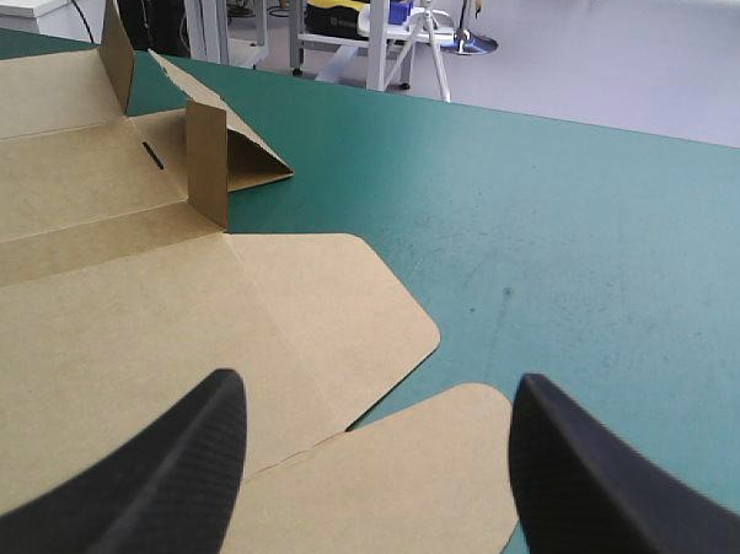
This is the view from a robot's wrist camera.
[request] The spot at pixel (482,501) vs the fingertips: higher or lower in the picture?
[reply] lower
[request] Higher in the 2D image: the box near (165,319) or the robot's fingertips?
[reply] the box near (165,319)
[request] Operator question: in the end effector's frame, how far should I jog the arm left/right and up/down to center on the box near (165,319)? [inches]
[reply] 5.4 to the left; 4.2 down
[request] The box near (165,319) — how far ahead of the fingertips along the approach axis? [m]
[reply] 0.253
